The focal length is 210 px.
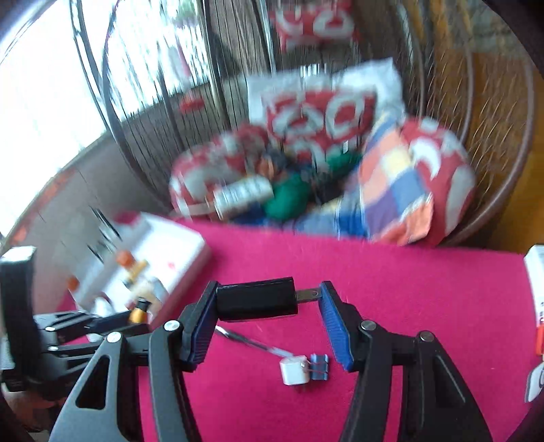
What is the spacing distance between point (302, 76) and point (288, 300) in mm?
843

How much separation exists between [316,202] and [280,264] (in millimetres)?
199

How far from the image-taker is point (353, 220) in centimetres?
39.1

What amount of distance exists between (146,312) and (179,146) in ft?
1.923

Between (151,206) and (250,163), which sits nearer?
(250,163)

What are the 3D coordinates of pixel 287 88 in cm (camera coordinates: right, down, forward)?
(6.7, -53.1, 66.0)

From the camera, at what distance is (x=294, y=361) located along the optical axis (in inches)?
8.10

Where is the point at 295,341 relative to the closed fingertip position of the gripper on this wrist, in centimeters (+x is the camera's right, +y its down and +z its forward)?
(3.3, 11.2, 12.1)

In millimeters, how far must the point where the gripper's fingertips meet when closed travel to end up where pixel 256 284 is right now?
19

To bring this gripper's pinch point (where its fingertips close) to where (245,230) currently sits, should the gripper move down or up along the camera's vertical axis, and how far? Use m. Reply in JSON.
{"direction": "up", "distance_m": 0.035}

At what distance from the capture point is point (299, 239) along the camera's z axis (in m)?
0.368

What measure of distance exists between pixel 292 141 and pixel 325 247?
0.437m

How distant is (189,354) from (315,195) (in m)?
0.452

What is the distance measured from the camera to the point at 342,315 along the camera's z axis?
79 mm

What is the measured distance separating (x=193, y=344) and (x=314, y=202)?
44.2 centimetres

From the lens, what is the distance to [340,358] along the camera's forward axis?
0.067 meters

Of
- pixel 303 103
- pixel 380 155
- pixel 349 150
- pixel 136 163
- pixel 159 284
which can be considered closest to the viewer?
pixel 159 284

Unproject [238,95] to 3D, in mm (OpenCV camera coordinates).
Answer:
(-128, -537, 709)

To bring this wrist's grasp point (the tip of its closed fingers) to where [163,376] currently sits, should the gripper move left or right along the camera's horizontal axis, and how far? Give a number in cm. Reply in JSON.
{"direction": "left", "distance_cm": 3.3}

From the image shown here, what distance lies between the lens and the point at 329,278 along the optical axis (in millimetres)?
301

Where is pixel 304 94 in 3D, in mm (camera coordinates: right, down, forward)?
(118, -459, 601)

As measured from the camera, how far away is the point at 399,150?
339mm

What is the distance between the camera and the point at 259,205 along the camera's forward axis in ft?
1.604

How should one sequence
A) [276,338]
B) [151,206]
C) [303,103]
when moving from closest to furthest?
[276,338], [303,103], [151,206]

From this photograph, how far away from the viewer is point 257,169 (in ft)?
1.903

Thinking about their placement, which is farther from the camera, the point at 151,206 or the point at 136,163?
the point at 151,206
